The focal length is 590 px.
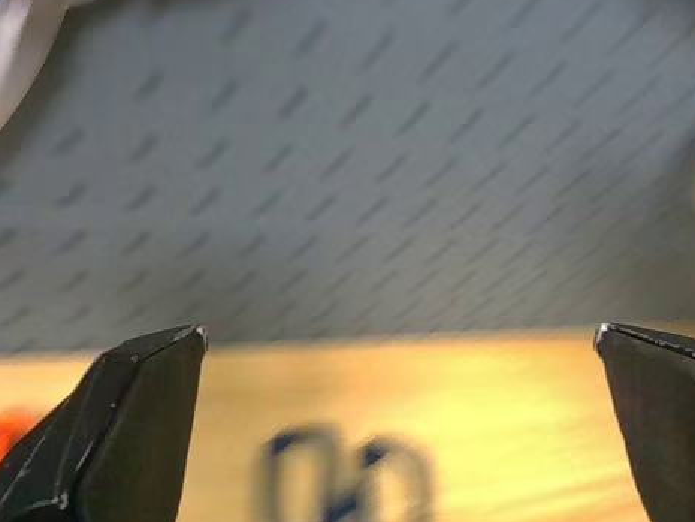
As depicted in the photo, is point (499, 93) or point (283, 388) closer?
point (499, 93)

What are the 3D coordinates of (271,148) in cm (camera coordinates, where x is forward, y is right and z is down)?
(23.0, -2.9, -4.3)

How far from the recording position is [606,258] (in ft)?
1.126

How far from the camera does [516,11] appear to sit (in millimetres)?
209

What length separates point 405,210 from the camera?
0.896 feet

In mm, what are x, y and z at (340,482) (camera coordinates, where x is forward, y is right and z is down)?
(285, -4, 109)

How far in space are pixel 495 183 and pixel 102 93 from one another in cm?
16.8

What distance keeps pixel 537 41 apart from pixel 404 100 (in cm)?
5.3

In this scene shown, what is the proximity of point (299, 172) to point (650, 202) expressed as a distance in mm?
193

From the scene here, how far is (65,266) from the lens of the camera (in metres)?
0.252

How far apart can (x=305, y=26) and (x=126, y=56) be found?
0.058 meters

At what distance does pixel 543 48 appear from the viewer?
0.733 ft

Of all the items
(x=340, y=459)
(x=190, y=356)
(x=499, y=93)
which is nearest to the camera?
(x=190, y=356)

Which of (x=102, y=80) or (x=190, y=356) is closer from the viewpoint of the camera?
(x=190, y=356)

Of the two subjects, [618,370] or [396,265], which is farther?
[396,265]

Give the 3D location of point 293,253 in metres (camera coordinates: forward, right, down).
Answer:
(0.277, -0.025, -0.003)

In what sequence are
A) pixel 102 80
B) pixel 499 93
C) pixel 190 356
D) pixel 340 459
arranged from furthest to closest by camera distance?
pixel 340 459, pixel 499 93, pixel 102 80, pixel 190 356

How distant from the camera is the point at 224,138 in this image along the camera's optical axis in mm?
221

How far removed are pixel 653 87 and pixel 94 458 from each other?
262 millimetres

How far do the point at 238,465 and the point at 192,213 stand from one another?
124mm

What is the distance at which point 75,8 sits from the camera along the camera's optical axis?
173mm

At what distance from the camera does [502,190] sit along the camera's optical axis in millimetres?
279

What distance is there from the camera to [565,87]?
0.787 feet
